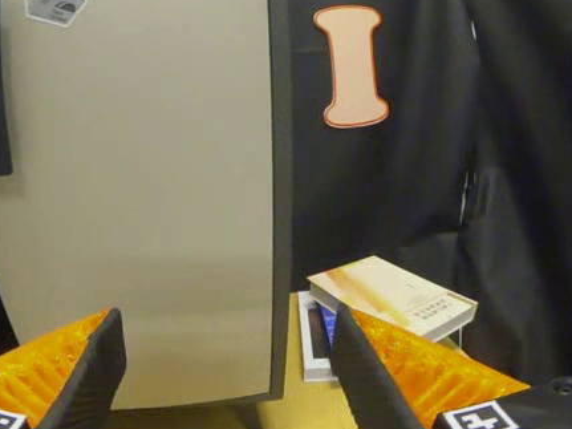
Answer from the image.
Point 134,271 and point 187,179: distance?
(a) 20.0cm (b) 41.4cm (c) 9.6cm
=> (c) 9.6cm
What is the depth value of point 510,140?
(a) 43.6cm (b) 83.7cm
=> (b) 83.7cm
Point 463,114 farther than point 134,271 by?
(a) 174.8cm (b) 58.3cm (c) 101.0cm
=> (b) 58.3cm
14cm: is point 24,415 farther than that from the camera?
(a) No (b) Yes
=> (a) No
